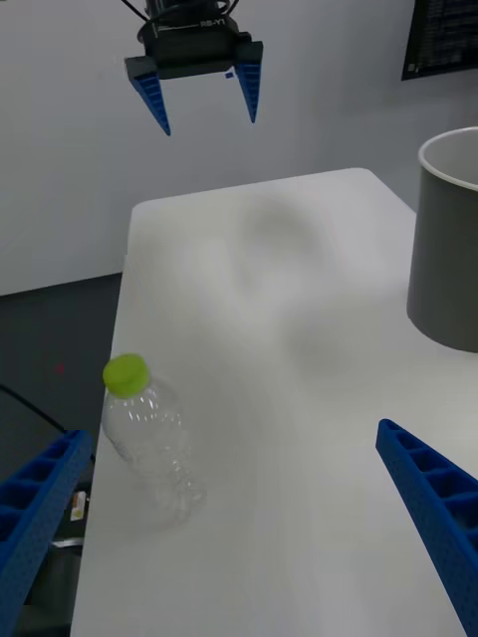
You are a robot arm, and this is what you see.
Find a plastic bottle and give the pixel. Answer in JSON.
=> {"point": [151, 438]}
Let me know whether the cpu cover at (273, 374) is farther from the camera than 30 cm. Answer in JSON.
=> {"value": null}
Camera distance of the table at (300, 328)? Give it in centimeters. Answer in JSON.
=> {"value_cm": 58.6}
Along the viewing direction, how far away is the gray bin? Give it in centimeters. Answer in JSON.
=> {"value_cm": 43.4}
